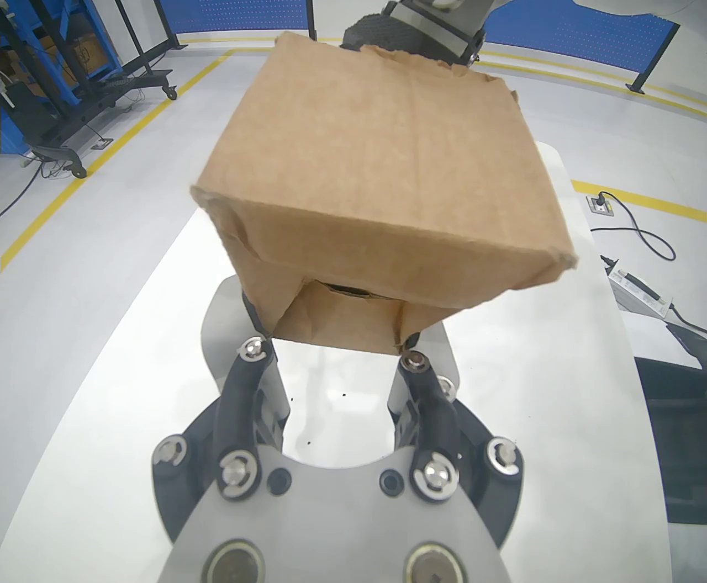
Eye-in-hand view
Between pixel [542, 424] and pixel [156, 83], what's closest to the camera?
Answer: pixel [542, 424]
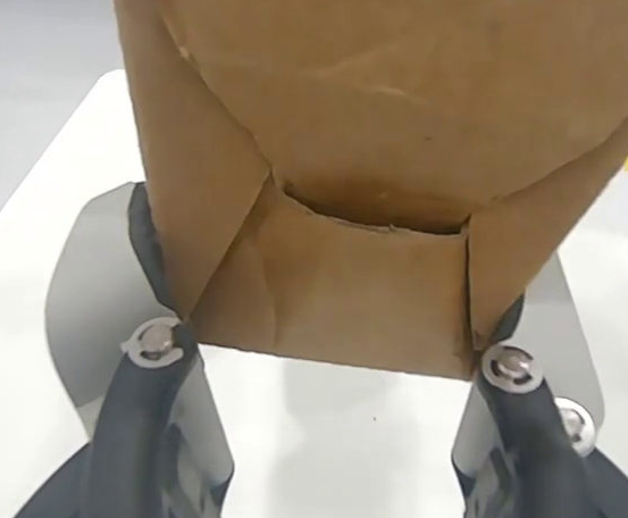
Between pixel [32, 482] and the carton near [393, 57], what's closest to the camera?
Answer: carton near [393, 57]
